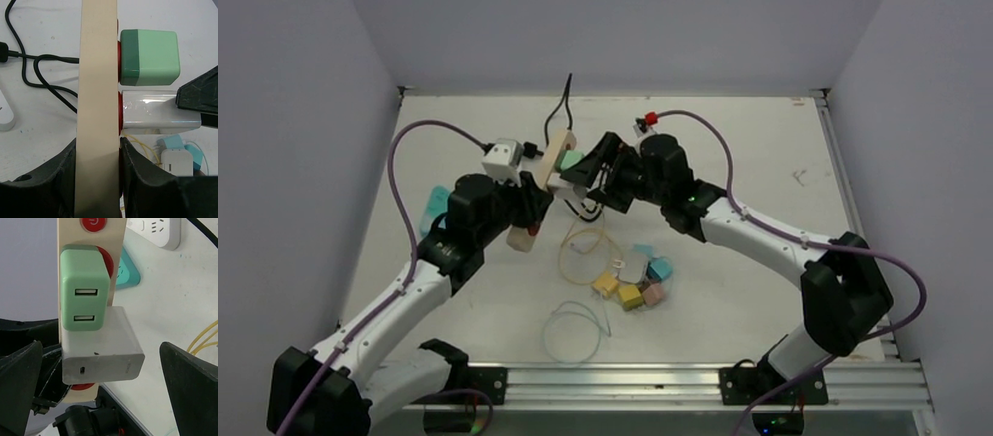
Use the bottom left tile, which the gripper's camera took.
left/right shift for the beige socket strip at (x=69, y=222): Left by 1.9 cm.
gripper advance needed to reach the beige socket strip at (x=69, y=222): 4.8 cm.
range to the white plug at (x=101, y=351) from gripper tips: 1.5 cm.
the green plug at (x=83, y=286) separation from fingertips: 5.3 cm.
